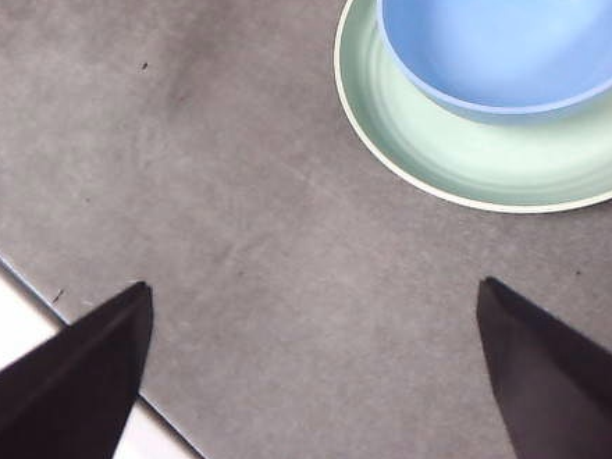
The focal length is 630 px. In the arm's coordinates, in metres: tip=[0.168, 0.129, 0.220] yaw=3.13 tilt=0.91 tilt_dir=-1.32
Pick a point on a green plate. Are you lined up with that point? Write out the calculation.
Green plate: pixel (573, 162)
Spot straight below the gripper: (448, 411)
Gap right in the image ≈ 0.075 m
Gap up in the image ≈ 0.116 m
Image right, in the arm's axes = (cos(yaw), sin(yaw)) = (cos(3.13), sin(3.13)) = (-1.000, 0.012)
Image up, in the arm's axes = (-sin(yaw), cos(yaw)) = (-0.012, -1.000)
Move = gap right × image right + gap up × image up = 0.075 × (-1.000, 0.012) + 0.116 × (-0.012, -1.000) = (-0.076, -0.115) m
New position = tip + move = (0.168, 0.129) + (-0.076, -0.115) = (0.092, 0.014) m
Distance to move = √((-0.076)² + (-0.115)²) = 0.138 m
Lined up (within 0.02 m)? 0.138 ≥ 0.02, so no
